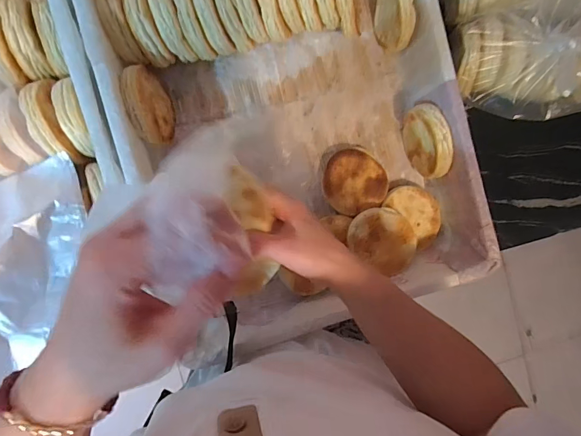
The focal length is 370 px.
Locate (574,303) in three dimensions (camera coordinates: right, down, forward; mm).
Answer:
(1089, 329, 1348)

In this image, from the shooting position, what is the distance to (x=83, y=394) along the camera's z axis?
191mm

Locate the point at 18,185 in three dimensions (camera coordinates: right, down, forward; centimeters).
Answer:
(-30.2, -3.7, 44.7)

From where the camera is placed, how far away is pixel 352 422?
25.2cm

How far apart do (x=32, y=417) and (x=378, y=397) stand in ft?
0.758

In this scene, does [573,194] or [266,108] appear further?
[573,194]

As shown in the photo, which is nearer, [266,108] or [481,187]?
[481,187]

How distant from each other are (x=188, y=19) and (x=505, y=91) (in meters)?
0.430

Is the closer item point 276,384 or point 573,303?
point 276,384

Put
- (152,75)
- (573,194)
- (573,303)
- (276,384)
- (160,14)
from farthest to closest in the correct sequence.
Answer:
(573,303), (573,194), (152,75), (160,14), (276,384)

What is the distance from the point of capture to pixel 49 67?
0.457m

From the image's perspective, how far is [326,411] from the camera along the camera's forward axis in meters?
0.265

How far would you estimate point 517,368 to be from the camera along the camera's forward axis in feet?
4.579

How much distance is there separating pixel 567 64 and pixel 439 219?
27.1 cm

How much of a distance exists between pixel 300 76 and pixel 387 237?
0.872ft

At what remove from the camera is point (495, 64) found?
19.77 inches

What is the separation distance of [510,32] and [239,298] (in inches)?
20.93

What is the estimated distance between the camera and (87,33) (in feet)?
1.392

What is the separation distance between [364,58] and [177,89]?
27.2cm

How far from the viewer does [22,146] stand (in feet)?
1.456

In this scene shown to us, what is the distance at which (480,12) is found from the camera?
0.498 meters

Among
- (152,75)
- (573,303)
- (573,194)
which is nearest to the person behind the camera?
(152,75)

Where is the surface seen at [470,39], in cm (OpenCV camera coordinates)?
(24.6, -24.4, 49.2)
